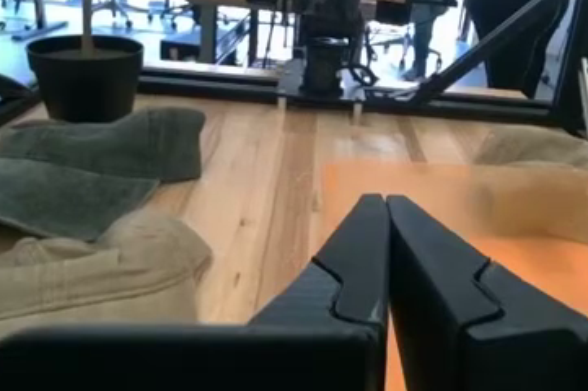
> Along the approach vector, what's the offset from the TCP to the green hat at (80, 158)?
313 millimeters.
> By how much, and which way, is the green hat at (80, 158) off to the side of the gripper?
Left by 235 millimeters.
